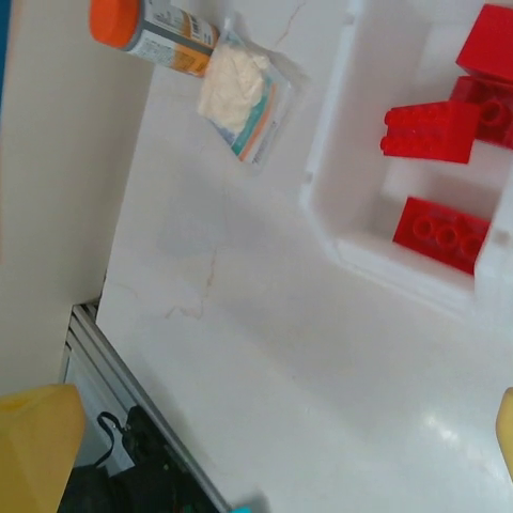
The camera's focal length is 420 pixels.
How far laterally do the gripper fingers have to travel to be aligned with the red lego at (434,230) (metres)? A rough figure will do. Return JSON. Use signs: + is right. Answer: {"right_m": 0.09}
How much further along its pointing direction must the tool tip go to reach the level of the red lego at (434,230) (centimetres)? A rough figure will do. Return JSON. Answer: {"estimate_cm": 17}
